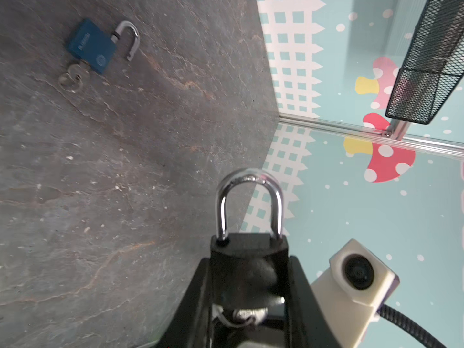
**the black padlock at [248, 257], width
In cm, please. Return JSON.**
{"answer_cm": 3.1}

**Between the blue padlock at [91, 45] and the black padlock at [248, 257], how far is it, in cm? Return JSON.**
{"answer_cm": 24.5}

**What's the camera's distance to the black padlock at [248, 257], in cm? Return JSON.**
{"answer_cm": 8.2}

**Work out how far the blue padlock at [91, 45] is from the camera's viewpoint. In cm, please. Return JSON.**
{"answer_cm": 21.6}

